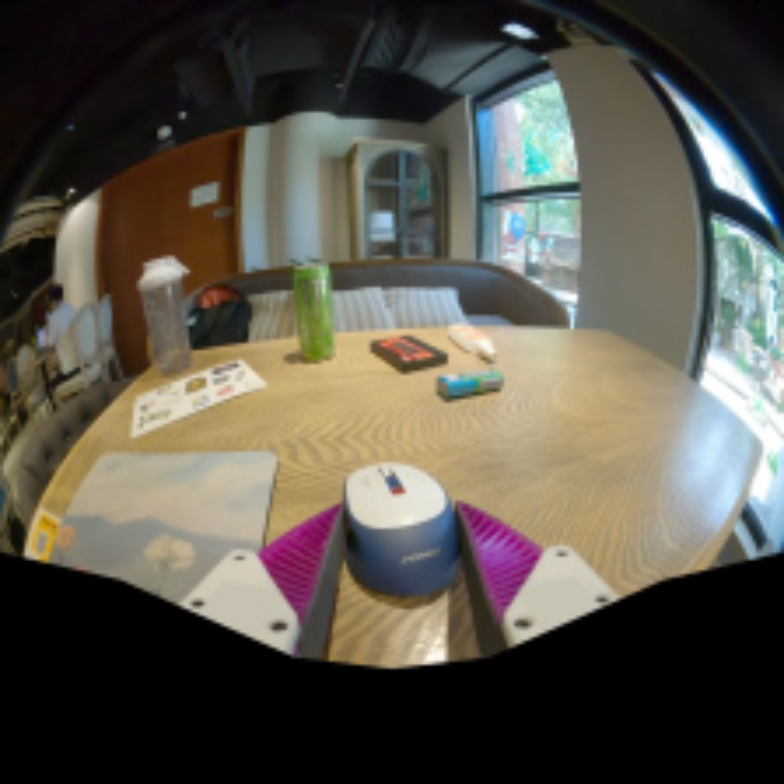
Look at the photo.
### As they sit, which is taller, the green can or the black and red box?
the green can

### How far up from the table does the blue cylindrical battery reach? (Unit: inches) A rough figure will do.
1 inch

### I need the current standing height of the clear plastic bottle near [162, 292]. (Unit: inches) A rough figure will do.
8 inches

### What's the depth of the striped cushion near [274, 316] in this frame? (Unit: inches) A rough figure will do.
52 inches

